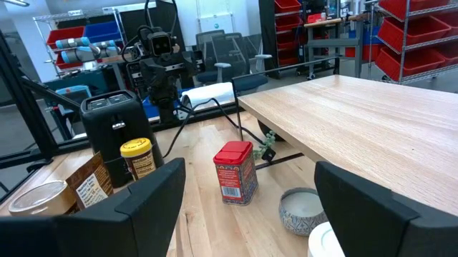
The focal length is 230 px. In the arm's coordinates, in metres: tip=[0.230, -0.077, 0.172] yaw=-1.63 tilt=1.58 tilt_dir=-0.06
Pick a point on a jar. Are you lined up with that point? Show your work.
Jar: pixel (136, 149)
Where the gripper would land, going straight down: (261, 228)
Gap right in the picture ≈ -0.173 m
Gap up in the picture ≈ 0.236 m
Picture right, in the arm's axes = (cos(yaw), sin(yaw)) = (cos(-1.63), sin(-1.63)) = (-0.059, -0.998)
Picture up, in the arm's axes = (-sin(yaw), cos(yaw)) = (0.998, -0.059)
Move = gap right × picture right + gap up × picture up = -0.173 × (-0.059, -0.998) + 0.236 × (0.998, -0.059) = (0.246, 0.159) m
Target = tip + move = (0.230, -0.077) + (0.246, 0.159) = (0.476, 0.082) m
Length of the move = √(0.246² + 0.159²) = 0.293 m
Lined up (within 0.02 m)? 0.293 ≥ 0.02, so no
